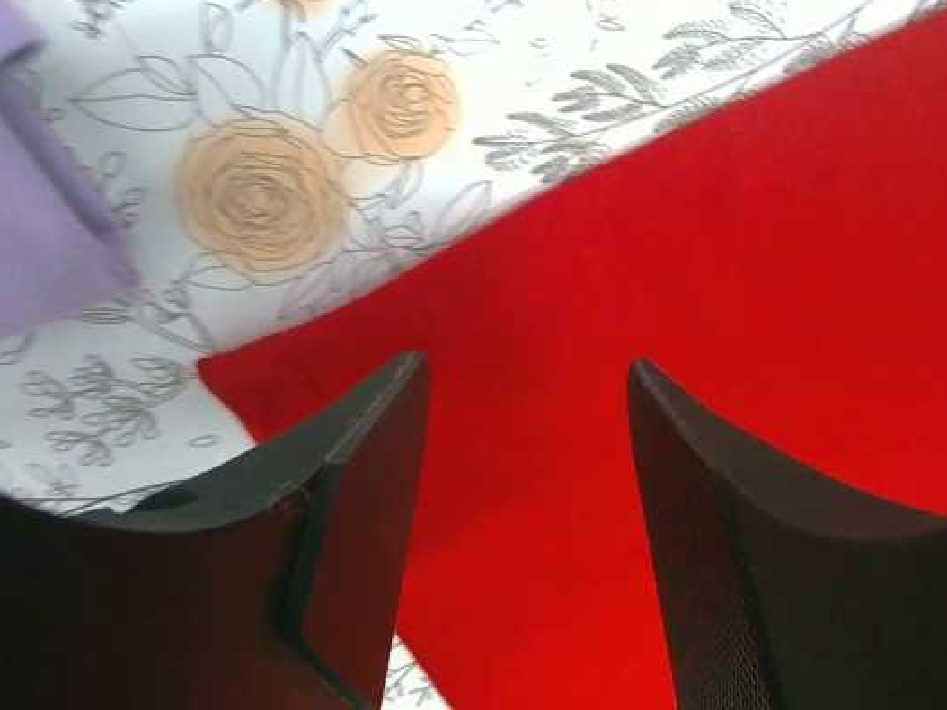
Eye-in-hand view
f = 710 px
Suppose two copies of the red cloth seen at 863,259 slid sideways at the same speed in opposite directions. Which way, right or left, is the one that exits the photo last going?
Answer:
left
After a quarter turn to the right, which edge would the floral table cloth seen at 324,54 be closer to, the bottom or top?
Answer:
top
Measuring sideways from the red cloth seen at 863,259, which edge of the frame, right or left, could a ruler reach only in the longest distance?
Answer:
left
